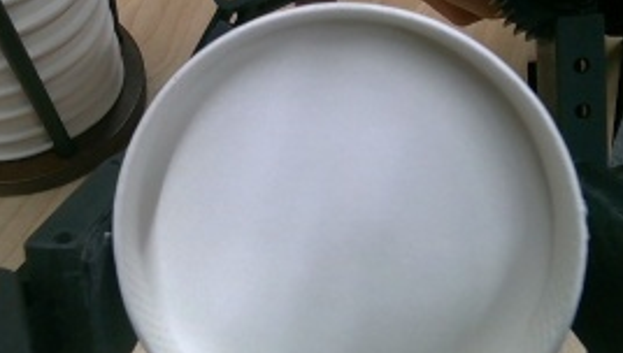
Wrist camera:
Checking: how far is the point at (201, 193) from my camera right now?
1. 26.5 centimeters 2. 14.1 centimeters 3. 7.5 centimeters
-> 3.
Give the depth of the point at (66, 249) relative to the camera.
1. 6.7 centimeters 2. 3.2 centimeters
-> 1.
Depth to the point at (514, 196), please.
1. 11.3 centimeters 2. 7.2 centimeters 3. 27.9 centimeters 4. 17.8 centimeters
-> 2.
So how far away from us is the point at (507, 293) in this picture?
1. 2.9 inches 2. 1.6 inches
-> 1.
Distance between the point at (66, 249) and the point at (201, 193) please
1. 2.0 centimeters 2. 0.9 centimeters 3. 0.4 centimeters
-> 1.
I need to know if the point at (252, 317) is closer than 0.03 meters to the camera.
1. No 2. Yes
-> 1.
